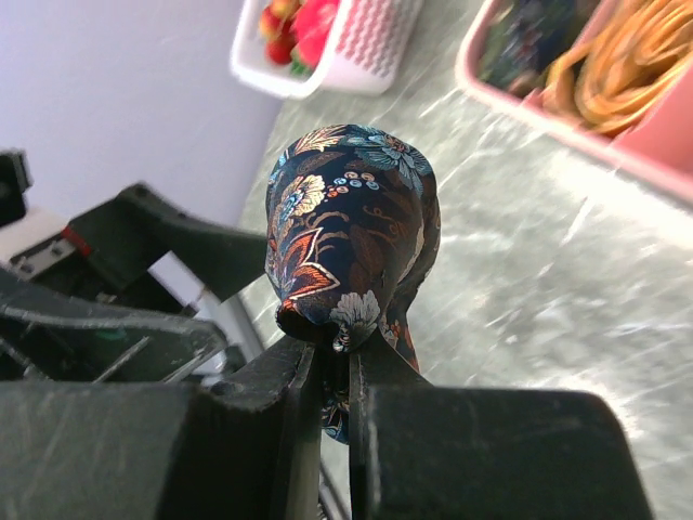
| measured depth of the point at <57, 120> | 564 mm. |
| closest between the point at <194, 363> and the point at <186, 49> | The point at <194, 363>. |
| distance from camera to the point at <397, 164> | 116 mm. |
| the point at <286, 21> distance from viewpoint | 462 mm. |
| depth at the point at <436, 55> | 411 mm. |
| range to the point at <321, 73> | 371 mm. |
